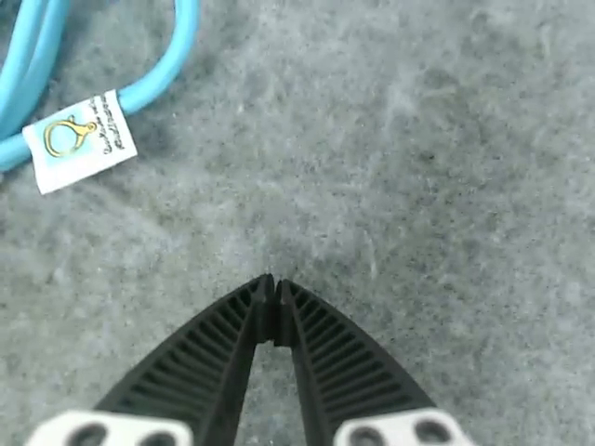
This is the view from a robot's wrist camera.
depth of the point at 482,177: 14.6 cm
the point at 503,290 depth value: 14.3 cm
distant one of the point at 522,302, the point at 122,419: The point at 522,302
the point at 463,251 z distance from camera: 14.3 cm
